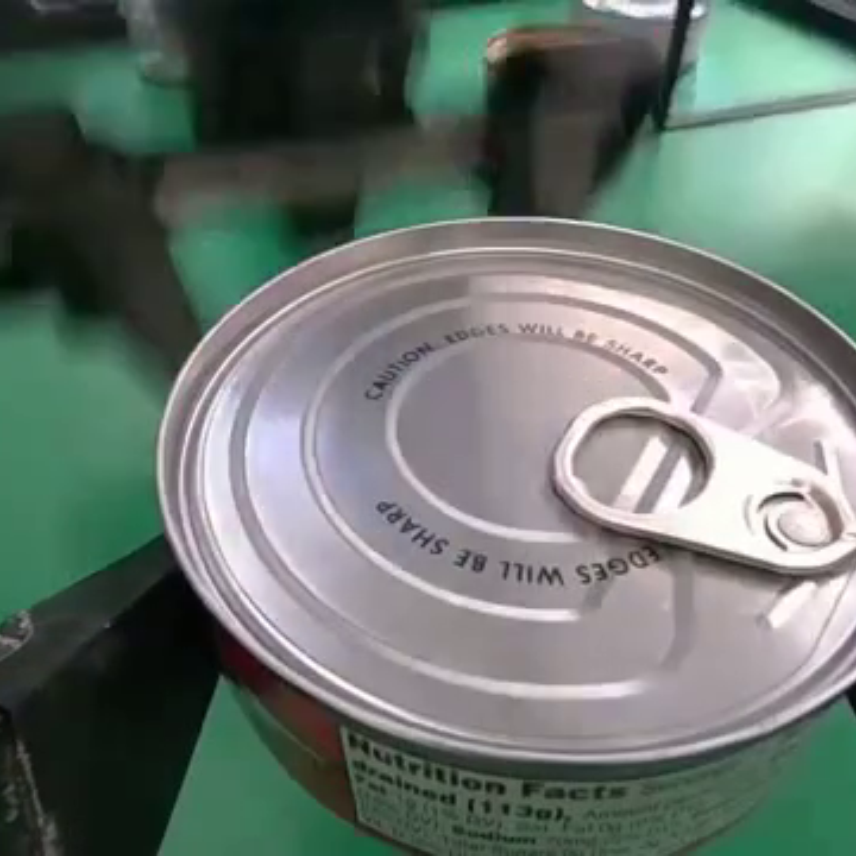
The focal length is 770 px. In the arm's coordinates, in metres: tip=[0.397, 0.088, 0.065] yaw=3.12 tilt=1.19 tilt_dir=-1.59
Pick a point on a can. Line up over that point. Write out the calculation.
Can: at (543, 536)
Where the gripper would land: (541, 561)
Error right in the image ≈ -0.003 m
Error up in the image ≈ -0.017 m (measured parallel to the ground, though from here the point appears above the landing spot)
Image right, in the arm's axes = (cos(yaw), sin(yaw)) = (cos(3.12), sin(3.12)) = (-1.000, 0.022)
Image up, in the arm's axes = (-sin(yaw), cos(yaw)) = (-0.022, -1.000)
Move = error right × image right + error up × image up = -0.003 × (-1.000, 0.022) + (-0.017) × (-0.022, -1.000) = (0.003, 0.017) m
New position = tip + move = (0.397, 0.088) + (0.003, 0.017) = (0.400, 0.105) m
Length of the move = √(0.003² + 0.017²) = 0.017 m
Lined up before moving (within 0.02 m)? 0.017 < 0.02, so yes
